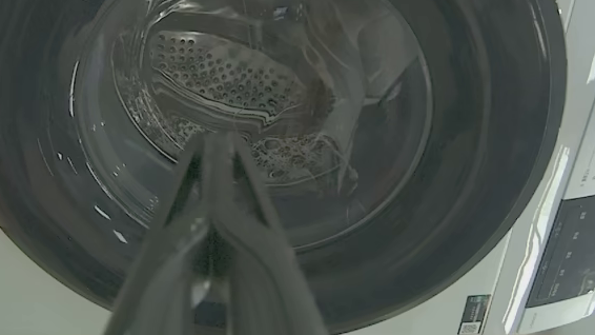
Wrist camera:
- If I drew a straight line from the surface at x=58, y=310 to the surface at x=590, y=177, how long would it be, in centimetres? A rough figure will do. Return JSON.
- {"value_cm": 59}
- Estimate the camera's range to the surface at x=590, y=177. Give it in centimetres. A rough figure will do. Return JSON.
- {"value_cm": 56}
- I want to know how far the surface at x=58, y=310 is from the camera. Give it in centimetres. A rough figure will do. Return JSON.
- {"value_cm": 58}
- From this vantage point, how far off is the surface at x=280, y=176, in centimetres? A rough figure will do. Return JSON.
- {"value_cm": 54}
